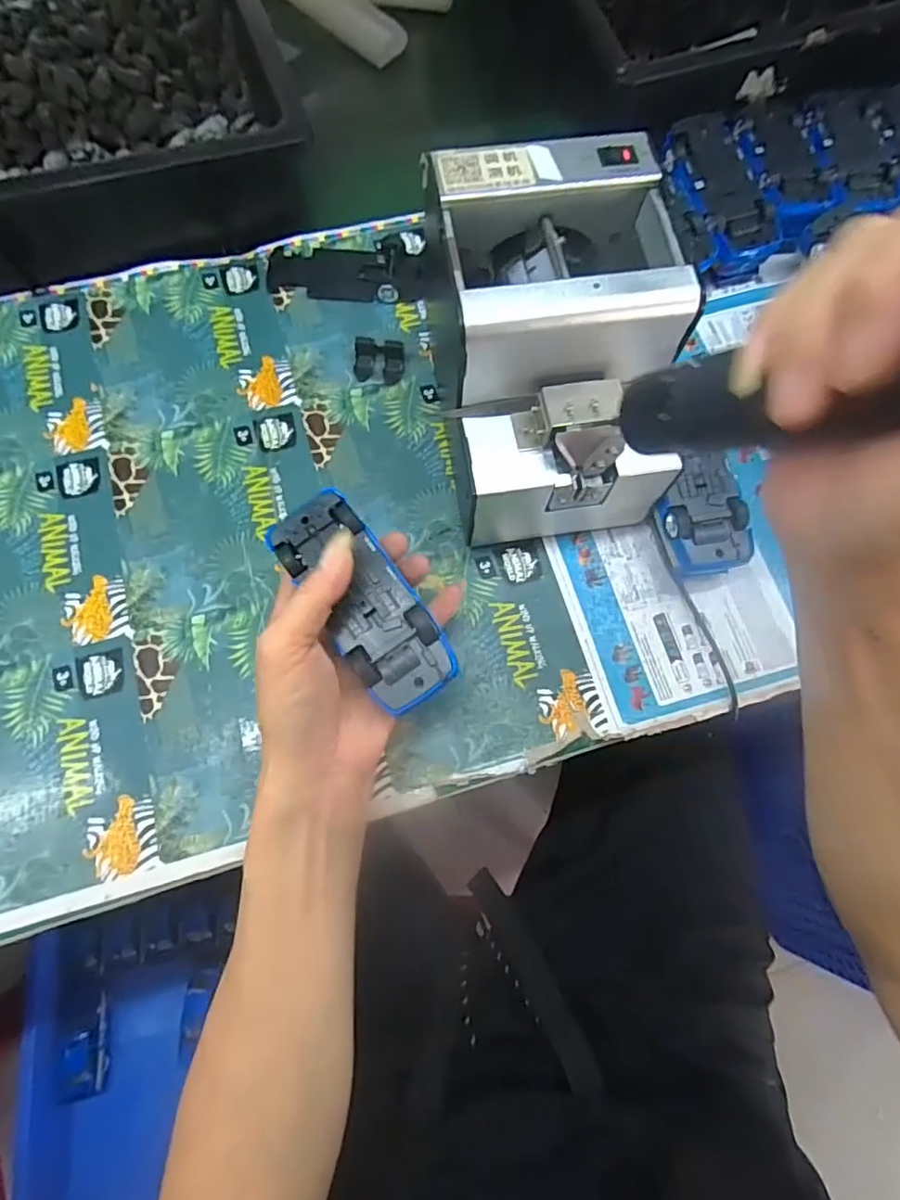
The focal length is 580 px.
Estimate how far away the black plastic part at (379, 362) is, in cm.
43.8
